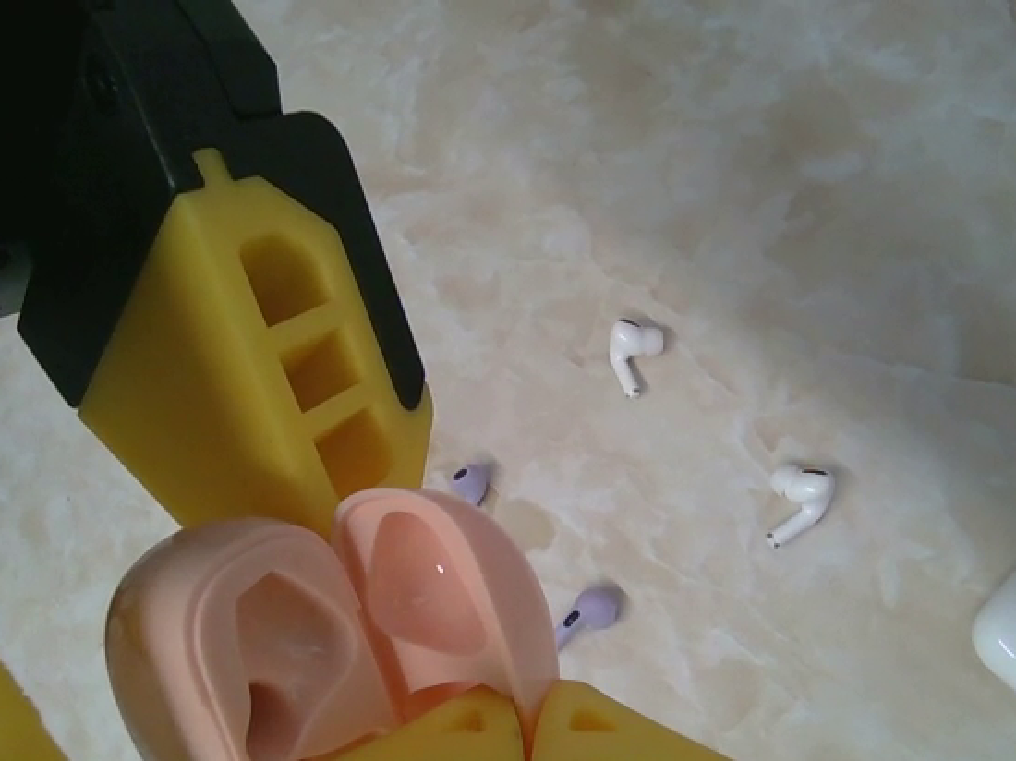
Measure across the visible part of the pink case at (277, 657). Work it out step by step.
Physical size ≈ 5.0 cm
Endpoints: (121, 708), (532, 575)
Apparent size = sqrt((532 - 121)^2 + (708 - 575)^2) = 432 px
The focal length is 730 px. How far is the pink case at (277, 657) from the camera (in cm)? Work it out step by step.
Distance from the camera = focal length * physical size / apparent size = 730 * 5.0 / 432 = 8.4 cm
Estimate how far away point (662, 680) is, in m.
0.271
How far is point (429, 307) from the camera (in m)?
0.343
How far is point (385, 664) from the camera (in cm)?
9.0
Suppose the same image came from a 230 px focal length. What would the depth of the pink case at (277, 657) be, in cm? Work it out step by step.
Distance from the camera = focal length * physical size / apparent size = 230 * 5.0 / 432 = 2.7 cm
